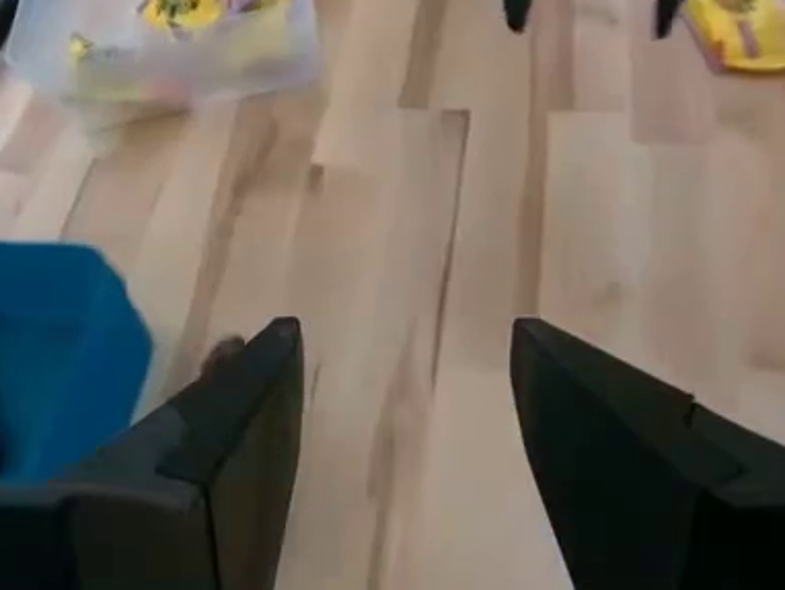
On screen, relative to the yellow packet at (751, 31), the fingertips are lower.
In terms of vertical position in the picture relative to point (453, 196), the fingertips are further down.
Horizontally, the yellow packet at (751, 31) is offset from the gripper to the right.
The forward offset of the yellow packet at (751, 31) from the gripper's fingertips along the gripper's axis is 28.4 cm.
